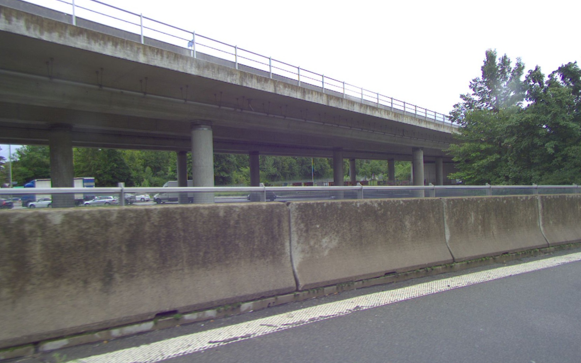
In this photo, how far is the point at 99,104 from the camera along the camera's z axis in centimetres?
1493

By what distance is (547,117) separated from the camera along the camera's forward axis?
15.2 metres

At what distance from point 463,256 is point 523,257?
1.73m

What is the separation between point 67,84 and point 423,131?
113ft

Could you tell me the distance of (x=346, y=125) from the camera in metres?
27.1

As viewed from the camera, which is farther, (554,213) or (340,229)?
(554,213)

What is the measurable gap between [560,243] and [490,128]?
13432 mm

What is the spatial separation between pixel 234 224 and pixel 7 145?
3713 centimetres

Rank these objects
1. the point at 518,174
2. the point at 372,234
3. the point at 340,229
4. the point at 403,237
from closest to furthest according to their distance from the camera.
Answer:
1. the point at 340,229
2. the point at 372,234
3. the point at 403,237
4. the point at 518,174

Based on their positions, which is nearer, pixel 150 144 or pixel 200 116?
pixel 200 116

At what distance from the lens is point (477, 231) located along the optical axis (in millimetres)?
6367

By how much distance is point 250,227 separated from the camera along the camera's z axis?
396cm

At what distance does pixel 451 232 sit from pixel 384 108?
22.6m

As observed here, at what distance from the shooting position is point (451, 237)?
5.95 m

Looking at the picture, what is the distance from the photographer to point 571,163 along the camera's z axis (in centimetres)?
1498

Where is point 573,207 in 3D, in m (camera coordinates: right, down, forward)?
(6.42, 0.55, 8.21)

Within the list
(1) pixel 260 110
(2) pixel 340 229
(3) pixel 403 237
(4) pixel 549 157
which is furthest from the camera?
(1) pixel 260 110

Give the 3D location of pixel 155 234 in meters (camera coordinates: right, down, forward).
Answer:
(-1.32, 0.50, 3.39)

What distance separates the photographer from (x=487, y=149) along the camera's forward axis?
19.9m

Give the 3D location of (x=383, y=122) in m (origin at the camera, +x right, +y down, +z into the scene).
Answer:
(8.02, -4.97, 30.71)

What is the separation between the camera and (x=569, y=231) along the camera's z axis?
7873mm

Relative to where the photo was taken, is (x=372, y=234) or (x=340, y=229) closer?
(x=340, y=229)

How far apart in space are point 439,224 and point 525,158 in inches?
629
